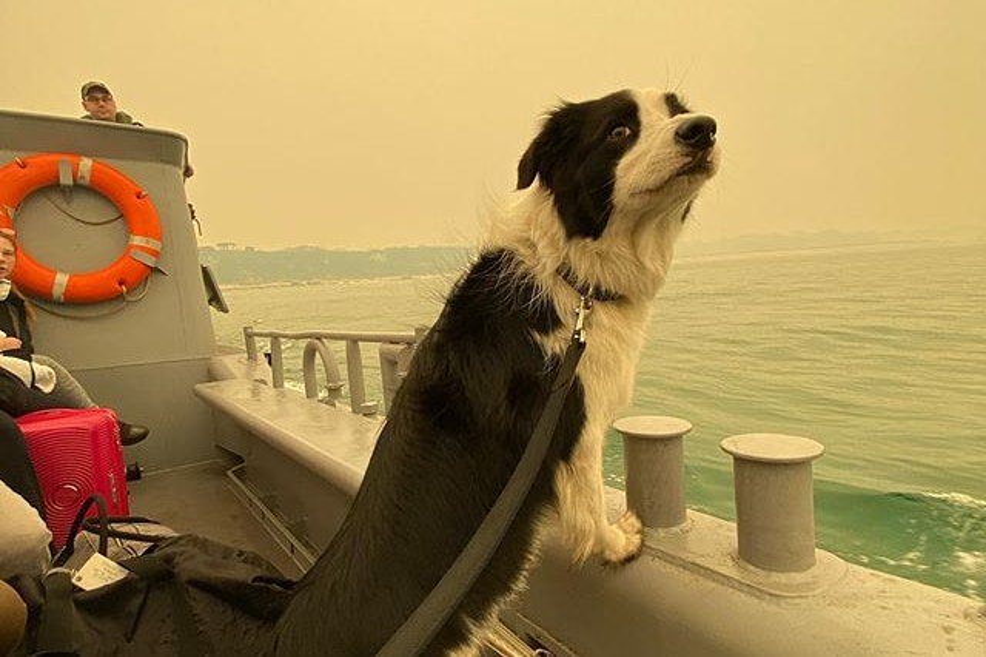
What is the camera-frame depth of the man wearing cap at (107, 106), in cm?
303.3
